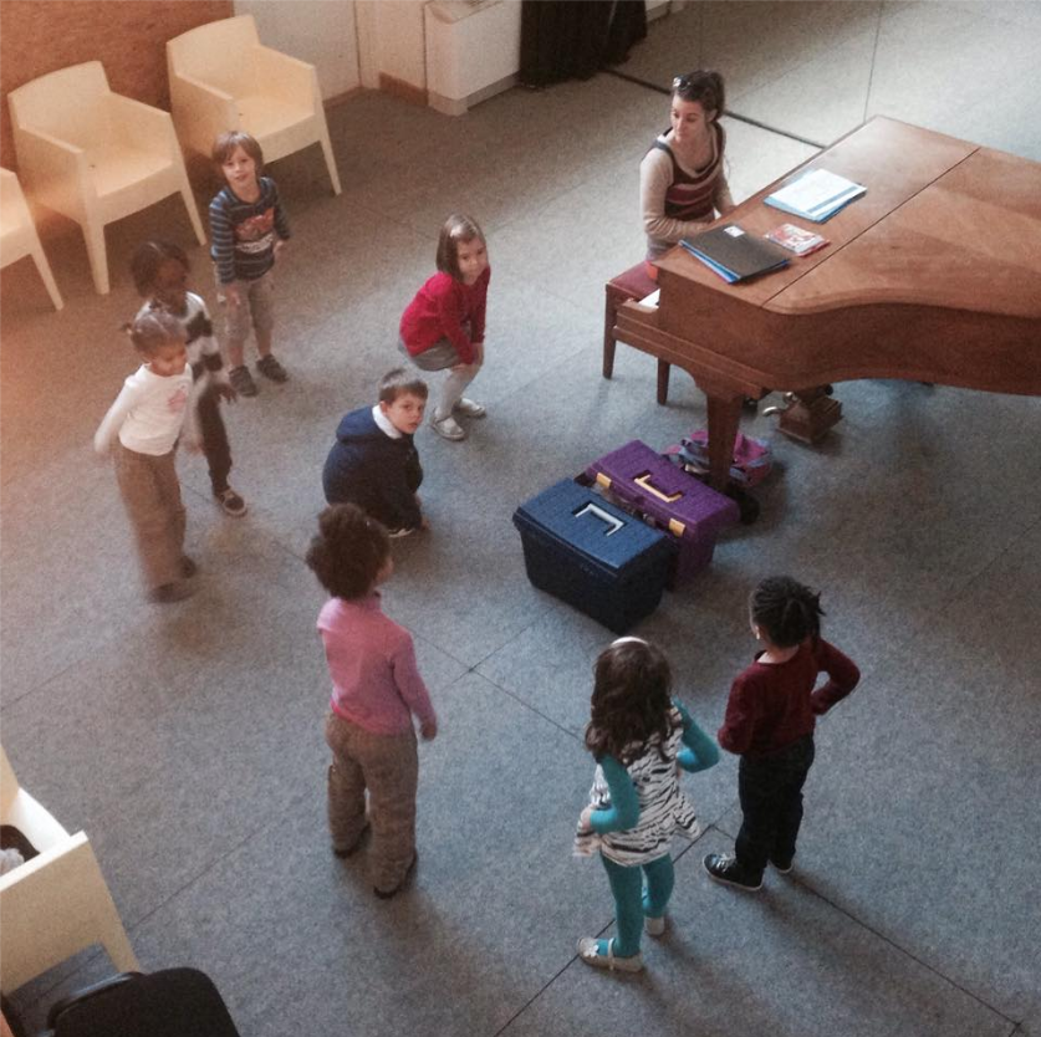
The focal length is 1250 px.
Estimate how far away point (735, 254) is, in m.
4.047
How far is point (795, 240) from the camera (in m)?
4.109
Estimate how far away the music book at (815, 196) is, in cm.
433.2
